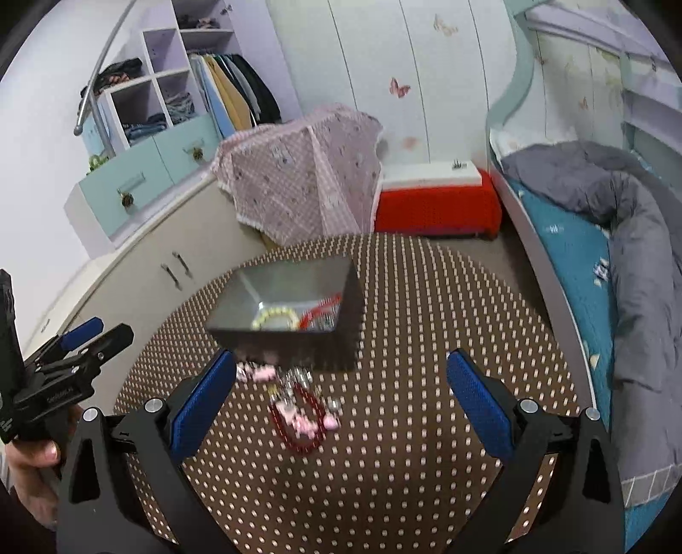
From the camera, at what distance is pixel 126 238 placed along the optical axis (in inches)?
27.63

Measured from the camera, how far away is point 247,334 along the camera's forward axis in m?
0.221

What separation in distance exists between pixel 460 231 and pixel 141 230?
150.4 centimetres

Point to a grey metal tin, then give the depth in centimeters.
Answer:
(350, 307), 23.6 centimeters

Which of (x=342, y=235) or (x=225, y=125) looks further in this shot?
(x=225, y=125)

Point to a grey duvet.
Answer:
[631, 239]

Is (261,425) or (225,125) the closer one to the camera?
(261,425)

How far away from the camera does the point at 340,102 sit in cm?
132.2

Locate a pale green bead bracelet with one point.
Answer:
(273, 318)

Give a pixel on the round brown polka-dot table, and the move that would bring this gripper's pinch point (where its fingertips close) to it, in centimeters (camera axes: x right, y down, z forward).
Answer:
[426, 426], offset (6.8, 8.2, 4.7)

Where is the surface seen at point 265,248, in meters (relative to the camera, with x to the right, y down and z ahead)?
(-0.381, -0.152, 1.320)

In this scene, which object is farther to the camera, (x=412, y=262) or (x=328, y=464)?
(x=412, y=262)

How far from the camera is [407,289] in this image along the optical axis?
0.963 feet

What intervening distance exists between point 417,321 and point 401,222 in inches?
48.61

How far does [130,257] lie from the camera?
0.639 meters

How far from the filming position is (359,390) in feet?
0.718

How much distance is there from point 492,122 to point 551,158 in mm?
443

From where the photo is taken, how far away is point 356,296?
26.0 centimetres

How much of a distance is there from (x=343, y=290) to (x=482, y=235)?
145.4 centimetres

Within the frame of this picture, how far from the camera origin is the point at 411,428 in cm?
17.9

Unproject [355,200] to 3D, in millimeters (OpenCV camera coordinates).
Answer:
(74, -355, 1170)
